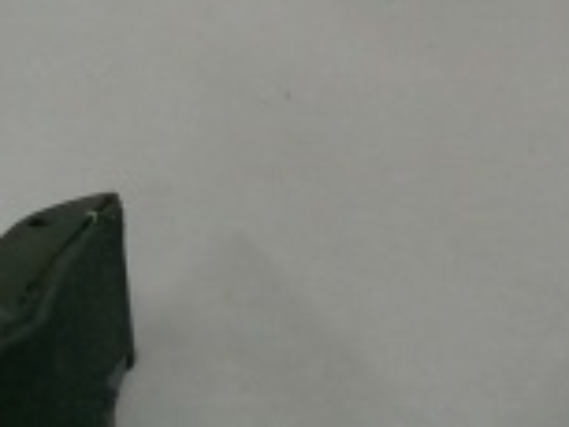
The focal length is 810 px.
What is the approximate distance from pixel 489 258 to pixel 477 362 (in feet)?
0.050

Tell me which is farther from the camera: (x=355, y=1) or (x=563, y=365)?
(x=355, y=1)

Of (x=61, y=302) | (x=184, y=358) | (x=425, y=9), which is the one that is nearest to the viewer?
(x=61, y=302)

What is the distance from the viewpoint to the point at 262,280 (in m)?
0.114

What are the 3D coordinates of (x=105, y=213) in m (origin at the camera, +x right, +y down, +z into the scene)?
(-0.019, 0.000, 0.089)

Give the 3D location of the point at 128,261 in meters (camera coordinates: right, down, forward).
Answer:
(-0.021, 0.007, 0.113)

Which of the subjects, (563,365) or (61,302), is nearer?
(61,302)

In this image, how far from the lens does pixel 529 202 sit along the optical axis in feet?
0.381

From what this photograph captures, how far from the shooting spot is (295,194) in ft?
0.393

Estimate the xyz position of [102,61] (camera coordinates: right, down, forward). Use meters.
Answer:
(-0.029, -0.025, 0.133)

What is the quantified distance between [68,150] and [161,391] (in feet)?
0.142

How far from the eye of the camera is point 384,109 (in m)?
0.125

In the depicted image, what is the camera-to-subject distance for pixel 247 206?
12.0 cm

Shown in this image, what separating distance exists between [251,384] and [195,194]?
3.0 cm

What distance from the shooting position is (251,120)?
126 millimetres

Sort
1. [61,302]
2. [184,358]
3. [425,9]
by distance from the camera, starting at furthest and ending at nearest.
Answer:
[425,9], [184,358], [61,302]

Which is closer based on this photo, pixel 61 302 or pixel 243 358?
pixel 61 302

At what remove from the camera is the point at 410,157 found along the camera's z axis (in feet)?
0.396

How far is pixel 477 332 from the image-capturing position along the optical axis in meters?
0.108

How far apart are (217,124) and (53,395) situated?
60 mm

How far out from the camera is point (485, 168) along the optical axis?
119 millimetres

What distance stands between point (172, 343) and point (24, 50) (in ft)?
0.197
